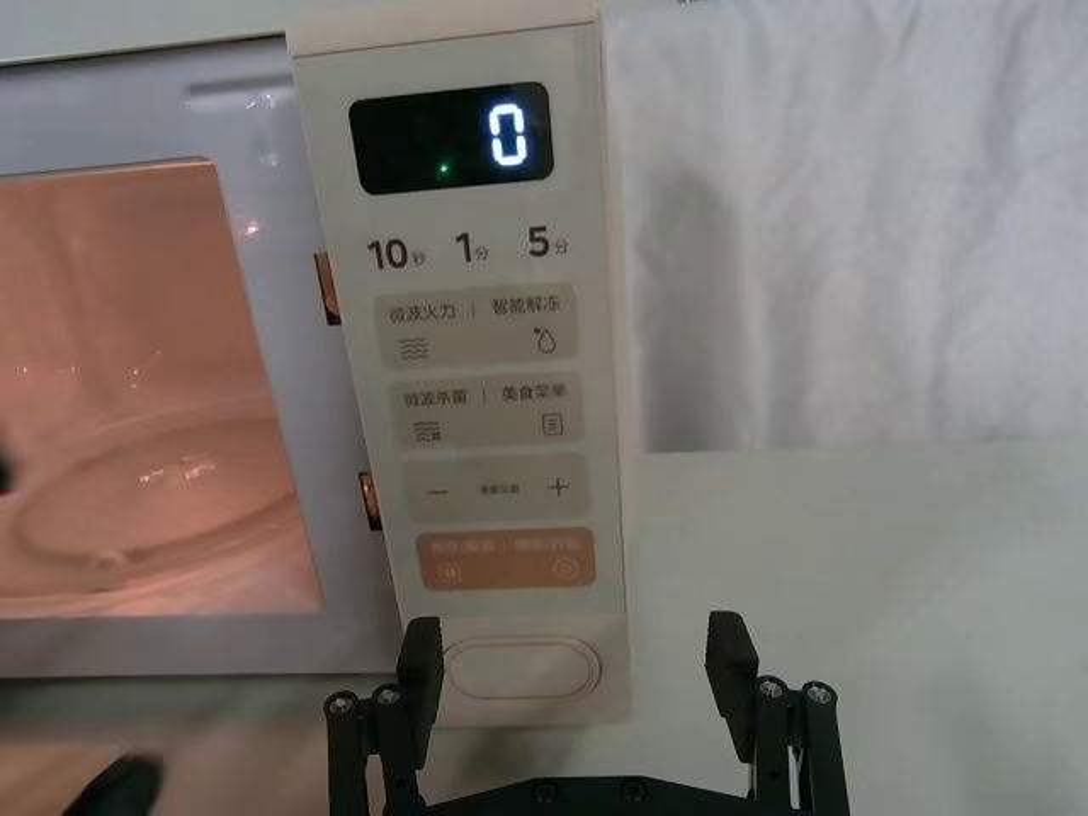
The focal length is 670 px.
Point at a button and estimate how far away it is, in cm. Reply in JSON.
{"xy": [534, 667], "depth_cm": 23.9}
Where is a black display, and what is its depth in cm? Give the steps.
Position in the image: (466, 136)
Endpoints: (354, 148), (549, 129)
Span in the image = sqrt((549 - 354)^2 + (148 - 129)^2) = 196 px
True span: about 5.2 cm
Distance = focal length * true span / span in the image = 670 * 5.2 / 196 = 17.8 cm
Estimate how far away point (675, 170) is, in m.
0.493
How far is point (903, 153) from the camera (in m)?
0.472
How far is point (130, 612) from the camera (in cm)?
28.2
